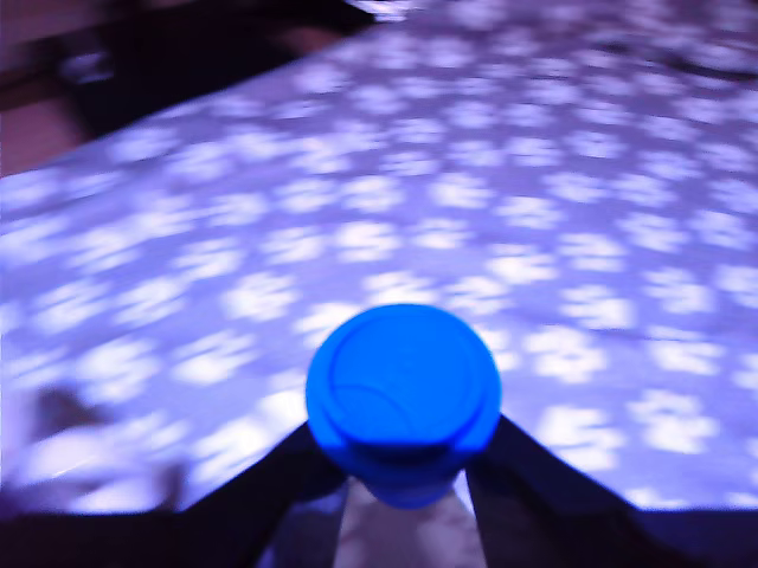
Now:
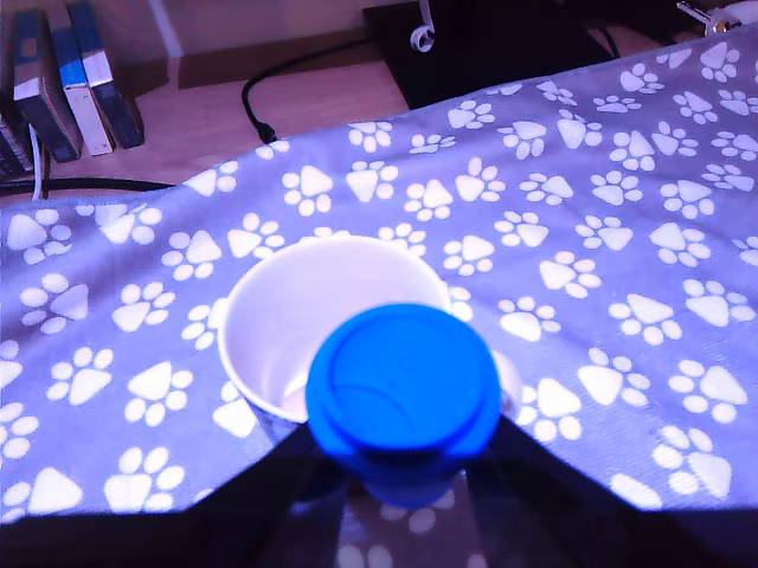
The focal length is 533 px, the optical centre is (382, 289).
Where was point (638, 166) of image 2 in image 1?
[323, 168]
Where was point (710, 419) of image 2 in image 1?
hidden
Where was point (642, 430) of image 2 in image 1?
hidden
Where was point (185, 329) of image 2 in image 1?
out of view
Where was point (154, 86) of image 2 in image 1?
out of view
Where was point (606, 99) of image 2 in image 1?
[288, 105]
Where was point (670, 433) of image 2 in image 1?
hidden
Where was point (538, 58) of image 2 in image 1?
[222, 70]
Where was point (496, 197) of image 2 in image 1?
[179, 229]
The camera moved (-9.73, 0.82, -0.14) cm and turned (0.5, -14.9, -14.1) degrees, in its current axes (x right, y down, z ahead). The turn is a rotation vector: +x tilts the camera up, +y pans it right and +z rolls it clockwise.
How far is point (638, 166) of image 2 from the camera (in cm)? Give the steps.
Same point in image 1: (323, 168)
Lens distortion: small
Without the rotation = (323, 168) rotated by (-0.5, 14.9, 14.1) degrees = (492, 178)
Disparity in x = 492 - 638 = -146 px
Pixels from centre = 492 - 382 = 110 px
Depth = (focal length · move right - pixels from centre · move ahead) / disparity = (533 · (-9.73) - 110 · (-0.14)) / (-146) = (-5186.09 - (-15.4)) / (-146) = -5170.69 / (-146) = 35.4 cm
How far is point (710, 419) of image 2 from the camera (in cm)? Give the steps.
Same point in image 1: hidden, so can't triangulate
Depth ≈ 24.2 cm
